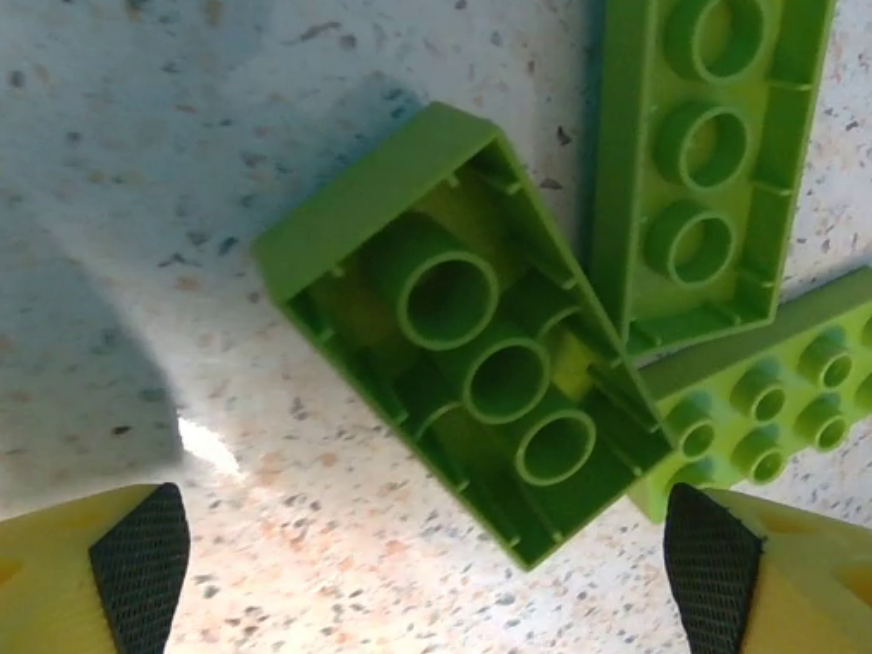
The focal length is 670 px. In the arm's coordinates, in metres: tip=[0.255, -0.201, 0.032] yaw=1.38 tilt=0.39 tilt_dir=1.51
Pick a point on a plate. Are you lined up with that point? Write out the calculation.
Plate: at (795, 388)
Going straight down, the gripper lands at: (377, 430)
Error right in the image ≈ 0.082 m
Error up in the image ≈ -0.004 m
Image right, in the arm's axes = (cos(yaw), sin(yaw)) = (cos(1.38), sin(1.38)) = (0.190, 0.982)
Image up, in the arm's axes = (-sin(yaw), cos(yaw)) = (-0.982, 0.190)
Move = error right * image right + error up * image up = 0.082 * (0.190, 0.982) + (-0.004) * (-0.982, 0.190) = (0.020, 0.080) m
New position = tip + move = (0.255, -0.201) + (0.020, 0.080) = (0.275, -0.121) m
Length of the move = sqrt(0.020^2 + 0.080^2) = 0.082 m
Lined up (within 0.02 m)? 0.082 >= 0.02, so no
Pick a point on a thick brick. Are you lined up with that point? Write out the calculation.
Thick brick: at (471, 339)
Going straight down, the gripper lands at: (377, 430)
Error right in the image ≈ 0.006 m
Error up in the image ≈ 0.029 m
Image right, in the arm's axes = (cos(yaw), sin(yaw)) = (cos(1.38), sin(1.38)) = (0.190, 0.982)
Image up, in the arm's axes = (-sin(yaw), cos(yaw)) = (-0.982, 0.190)
Move = error right * image right + error up * image up = 0.006 * (0.190, 0.982) + 0.029 * (-0.982, 0.190) = (-0.027, 0.011) m
New position = tip + move = (0.255, -0.201) + (-0.027, 0.011) = (0.228, -0.190) m
Length of the move = sqrt((-0.027)^2 + 0.011^2) = 0.029 m
Lined up (within 0.02 m)? 0.029 >= 0.02, so no
